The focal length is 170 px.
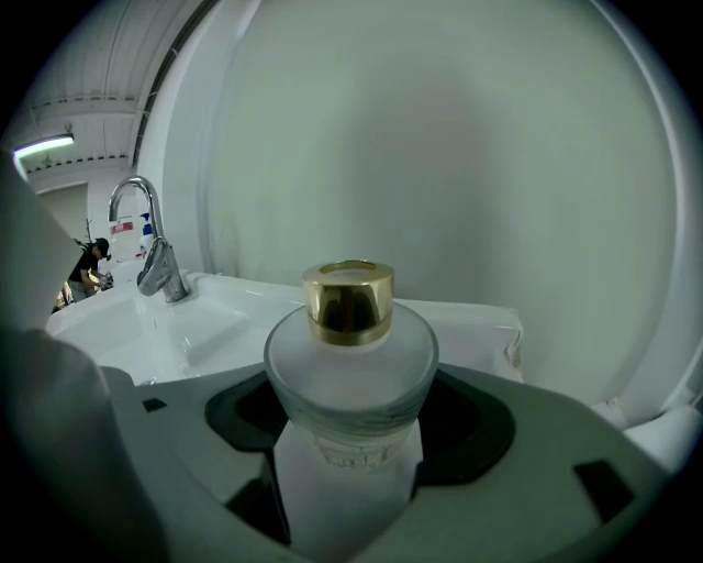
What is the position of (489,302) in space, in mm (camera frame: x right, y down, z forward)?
(222, 38, 225)

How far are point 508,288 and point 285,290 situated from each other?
0.335 meters

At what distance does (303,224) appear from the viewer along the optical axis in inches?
12.15

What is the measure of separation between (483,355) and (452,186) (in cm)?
22.6

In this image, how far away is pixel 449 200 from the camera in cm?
21.2

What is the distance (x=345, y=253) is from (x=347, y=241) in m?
0.022

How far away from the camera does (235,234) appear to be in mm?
393

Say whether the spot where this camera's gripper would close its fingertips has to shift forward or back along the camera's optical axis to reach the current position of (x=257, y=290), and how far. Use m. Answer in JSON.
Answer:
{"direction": "forward", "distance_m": 0.104}

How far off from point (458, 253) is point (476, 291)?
69 millimetres

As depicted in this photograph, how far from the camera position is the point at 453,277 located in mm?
238

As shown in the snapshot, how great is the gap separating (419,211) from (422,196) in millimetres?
24

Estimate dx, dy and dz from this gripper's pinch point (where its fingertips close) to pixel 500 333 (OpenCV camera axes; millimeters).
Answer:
(137, -6, 7)

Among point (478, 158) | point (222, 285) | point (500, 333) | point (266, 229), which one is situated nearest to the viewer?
point (500, 333)

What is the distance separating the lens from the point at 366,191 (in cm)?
25.3

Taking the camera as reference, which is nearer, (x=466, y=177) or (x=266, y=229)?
(x=466, y=177)

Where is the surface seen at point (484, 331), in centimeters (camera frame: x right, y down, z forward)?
(11.7, 4.6, 12.1)

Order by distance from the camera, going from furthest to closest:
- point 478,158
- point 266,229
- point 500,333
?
point 266,229
point 478,158
point 500,333

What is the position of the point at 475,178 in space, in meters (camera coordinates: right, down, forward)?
(0.180, -0.149, 0.189)

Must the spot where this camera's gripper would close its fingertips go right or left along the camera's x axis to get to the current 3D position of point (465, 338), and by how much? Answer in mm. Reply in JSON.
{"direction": "right", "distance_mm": 105}

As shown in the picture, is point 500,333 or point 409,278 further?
point 409,278

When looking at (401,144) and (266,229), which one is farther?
(266,229)

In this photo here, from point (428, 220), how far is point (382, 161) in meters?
0.120

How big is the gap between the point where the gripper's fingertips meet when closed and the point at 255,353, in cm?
11.5

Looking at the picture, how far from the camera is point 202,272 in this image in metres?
0.484

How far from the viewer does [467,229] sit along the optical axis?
8.40 inches

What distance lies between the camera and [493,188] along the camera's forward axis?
0.182 meters

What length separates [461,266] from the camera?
230 mm
